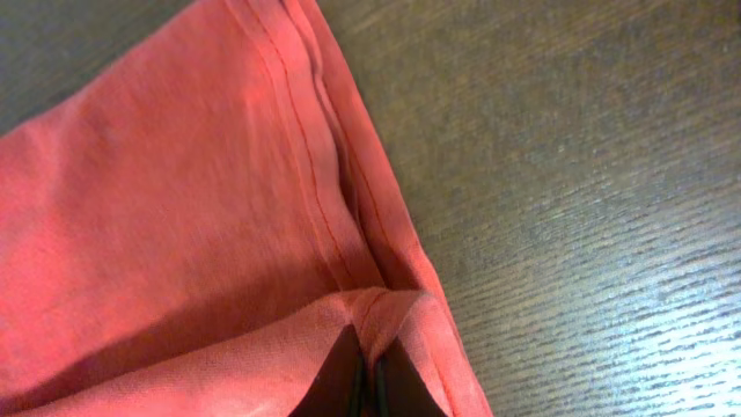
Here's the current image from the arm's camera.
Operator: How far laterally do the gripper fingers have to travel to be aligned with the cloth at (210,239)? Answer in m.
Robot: 0.055 m left
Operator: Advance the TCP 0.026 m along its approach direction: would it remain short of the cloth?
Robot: Yes
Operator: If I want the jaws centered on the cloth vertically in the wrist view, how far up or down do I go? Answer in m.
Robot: 0.007 m up
